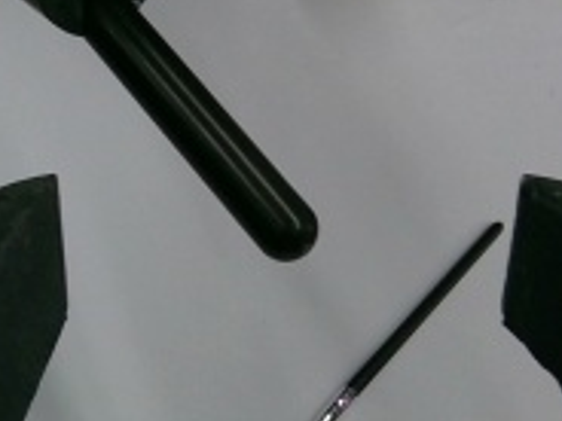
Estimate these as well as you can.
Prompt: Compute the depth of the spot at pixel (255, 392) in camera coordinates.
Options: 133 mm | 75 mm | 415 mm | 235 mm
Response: 235 mm

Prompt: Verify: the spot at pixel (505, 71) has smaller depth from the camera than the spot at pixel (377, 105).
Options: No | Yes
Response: No

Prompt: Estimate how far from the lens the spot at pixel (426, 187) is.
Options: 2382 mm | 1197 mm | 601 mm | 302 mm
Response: 302 mm

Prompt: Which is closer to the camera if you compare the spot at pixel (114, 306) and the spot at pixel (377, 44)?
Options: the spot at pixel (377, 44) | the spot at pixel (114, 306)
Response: the spot at pixel (114, 306)

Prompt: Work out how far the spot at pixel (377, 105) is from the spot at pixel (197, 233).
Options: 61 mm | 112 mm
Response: 112 mm

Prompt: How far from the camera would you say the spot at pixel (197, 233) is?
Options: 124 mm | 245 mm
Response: 245 mm

